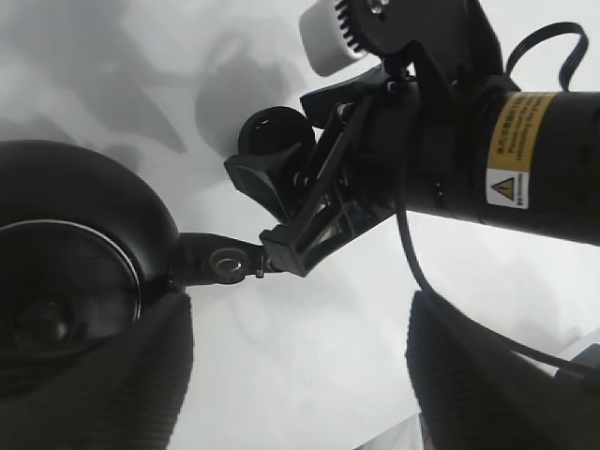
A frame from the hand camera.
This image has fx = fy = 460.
From the lens, the surface at column 477, row 365 is about 0.083 m away.
From where the picture was taken, the surface at column 97, row 360 is about 0.083 m away.
The photo places the surface at column 144, row 409 at a depth of 0.088 m.
